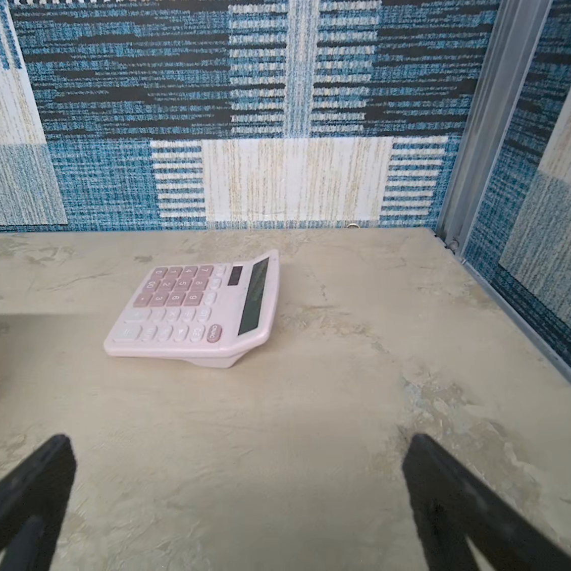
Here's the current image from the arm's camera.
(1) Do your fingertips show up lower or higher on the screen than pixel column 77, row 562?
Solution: higher
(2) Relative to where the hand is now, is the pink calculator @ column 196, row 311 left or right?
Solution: left
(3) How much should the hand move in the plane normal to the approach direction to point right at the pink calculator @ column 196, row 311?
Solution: left: 3.5 centimeters / down: 8.1 centimeters
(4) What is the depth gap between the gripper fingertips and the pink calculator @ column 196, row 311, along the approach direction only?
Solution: 18.6 centimeters
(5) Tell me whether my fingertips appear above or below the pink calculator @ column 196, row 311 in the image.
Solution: below
